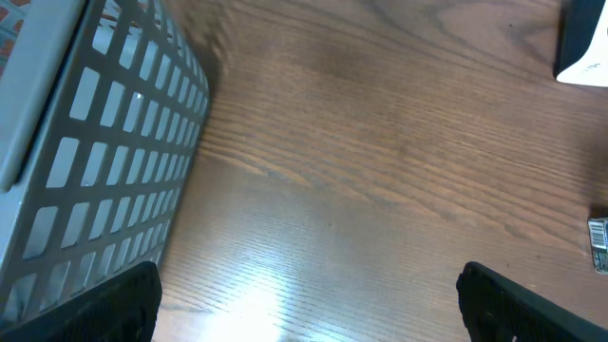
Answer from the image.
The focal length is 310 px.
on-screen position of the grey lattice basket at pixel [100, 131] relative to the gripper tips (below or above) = Above.
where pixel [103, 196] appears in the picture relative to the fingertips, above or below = Above.
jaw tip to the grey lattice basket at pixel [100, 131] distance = 15.5 centimetres.
